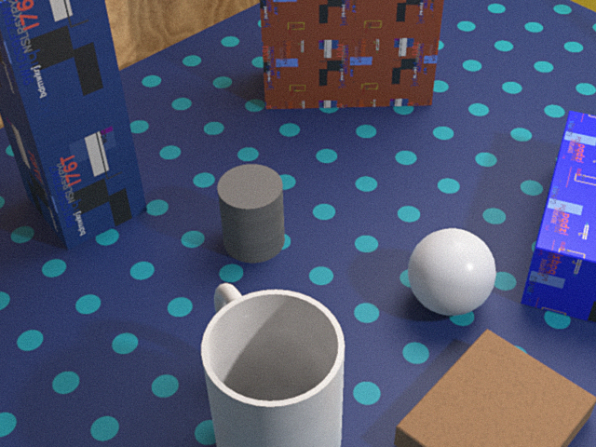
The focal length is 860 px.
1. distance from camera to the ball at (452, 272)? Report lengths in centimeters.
53.8 cm
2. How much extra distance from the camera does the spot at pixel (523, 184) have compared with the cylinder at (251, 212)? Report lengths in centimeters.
8.7 cm
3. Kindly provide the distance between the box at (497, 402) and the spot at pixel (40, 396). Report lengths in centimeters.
27.9 cm
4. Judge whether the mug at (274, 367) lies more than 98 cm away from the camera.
nope
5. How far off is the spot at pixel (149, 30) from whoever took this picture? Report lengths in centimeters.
81.1 cm
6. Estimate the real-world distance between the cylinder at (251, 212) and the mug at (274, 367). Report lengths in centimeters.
11.0 cm
